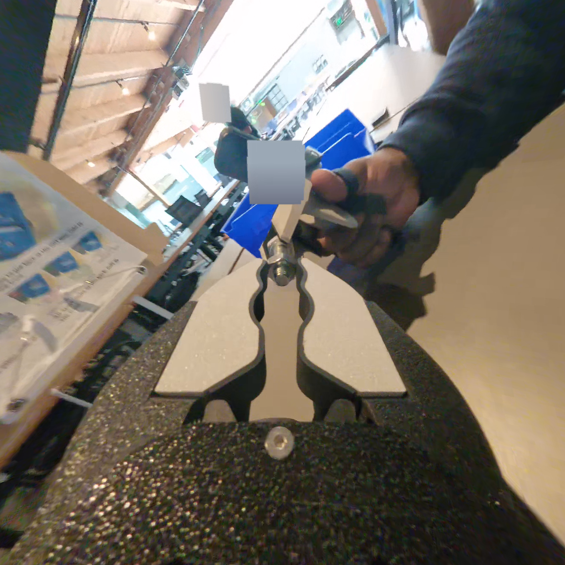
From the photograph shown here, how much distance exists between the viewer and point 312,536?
38 mm

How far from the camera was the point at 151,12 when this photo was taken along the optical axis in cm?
382.7

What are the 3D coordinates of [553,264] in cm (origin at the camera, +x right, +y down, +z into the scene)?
(17.8, -1.2, 15.6)

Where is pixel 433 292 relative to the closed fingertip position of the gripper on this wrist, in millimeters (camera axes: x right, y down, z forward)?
(127, 19, 55)

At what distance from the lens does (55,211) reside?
0.317 meters

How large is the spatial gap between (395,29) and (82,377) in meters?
3.072

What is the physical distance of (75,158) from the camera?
485.9cm

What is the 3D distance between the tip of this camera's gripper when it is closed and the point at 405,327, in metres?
0.123

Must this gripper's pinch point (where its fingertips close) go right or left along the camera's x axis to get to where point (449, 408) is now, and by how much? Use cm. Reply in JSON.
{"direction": "right", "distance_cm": 4.2}

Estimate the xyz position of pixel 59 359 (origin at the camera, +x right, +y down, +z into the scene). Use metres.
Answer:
(-0.242, 0.084, 0.258)

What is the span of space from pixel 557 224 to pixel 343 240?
150mm

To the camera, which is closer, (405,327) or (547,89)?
(405,327)

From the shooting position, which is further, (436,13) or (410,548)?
(436,13)

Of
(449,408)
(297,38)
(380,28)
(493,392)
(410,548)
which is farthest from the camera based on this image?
(297,38)

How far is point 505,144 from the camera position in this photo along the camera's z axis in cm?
25.6

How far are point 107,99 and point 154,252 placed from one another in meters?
6.391

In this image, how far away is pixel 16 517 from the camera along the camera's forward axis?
217.8 centimetres

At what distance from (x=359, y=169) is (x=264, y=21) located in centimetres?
670.4

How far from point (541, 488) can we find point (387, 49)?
2305 millimetres

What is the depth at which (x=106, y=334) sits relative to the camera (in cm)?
31.7

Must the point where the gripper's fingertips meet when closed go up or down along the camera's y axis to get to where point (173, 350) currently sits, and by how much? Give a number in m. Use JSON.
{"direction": "down", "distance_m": 0.032}

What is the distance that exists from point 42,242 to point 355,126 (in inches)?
21.88

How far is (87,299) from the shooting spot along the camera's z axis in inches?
11.97

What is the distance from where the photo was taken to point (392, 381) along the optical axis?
0.212 ft

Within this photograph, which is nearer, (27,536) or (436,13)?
(27,536)

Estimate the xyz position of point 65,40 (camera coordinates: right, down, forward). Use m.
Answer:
(-2.776, -3.092, 3.032)

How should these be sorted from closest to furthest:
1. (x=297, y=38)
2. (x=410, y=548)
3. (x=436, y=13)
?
(x=410, y=548) < (x=436, y=13) < (x=297, y=38)
